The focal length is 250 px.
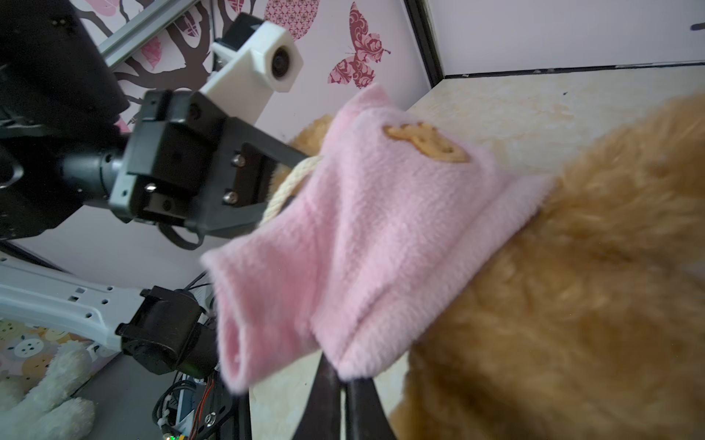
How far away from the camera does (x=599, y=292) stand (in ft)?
0.22

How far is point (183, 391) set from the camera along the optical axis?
1.338 feet

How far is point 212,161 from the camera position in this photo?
14.1 cm

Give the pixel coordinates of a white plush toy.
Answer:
(41, 389)

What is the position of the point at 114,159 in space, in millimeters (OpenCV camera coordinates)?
(-146, -30, 158)

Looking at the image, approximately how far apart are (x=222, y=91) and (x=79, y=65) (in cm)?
7.9

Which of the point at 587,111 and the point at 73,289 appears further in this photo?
the point at 587,111

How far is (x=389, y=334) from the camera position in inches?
2.80

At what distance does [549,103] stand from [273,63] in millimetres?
455

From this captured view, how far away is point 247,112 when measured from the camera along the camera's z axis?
0.18 m

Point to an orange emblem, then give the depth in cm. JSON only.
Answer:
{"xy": [425, 143], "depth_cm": 8.9}

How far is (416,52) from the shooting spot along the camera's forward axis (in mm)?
691

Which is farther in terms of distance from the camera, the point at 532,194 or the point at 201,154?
the point at 201,154

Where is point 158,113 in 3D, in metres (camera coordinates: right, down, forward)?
(-0.093, -0.045, 0.125)

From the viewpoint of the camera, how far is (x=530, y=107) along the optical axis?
422 mm

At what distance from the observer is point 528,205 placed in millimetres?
77

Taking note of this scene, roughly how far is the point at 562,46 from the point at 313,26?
0.50 m

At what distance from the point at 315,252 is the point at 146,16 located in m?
0.59

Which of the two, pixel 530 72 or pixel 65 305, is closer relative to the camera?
pixel 65 305
